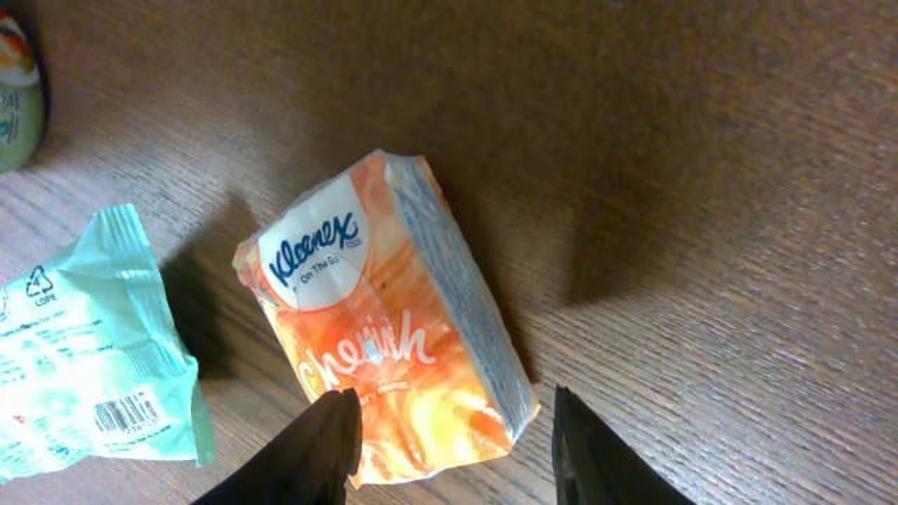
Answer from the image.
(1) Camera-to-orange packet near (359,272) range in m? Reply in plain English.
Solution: Relative to the camera, the orange packet near (359,272) sits at a depth of 0.10m.
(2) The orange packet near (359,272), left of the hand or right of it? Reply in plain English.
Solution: The side of the gripper that the orange packet near (359,272) is on is the left.
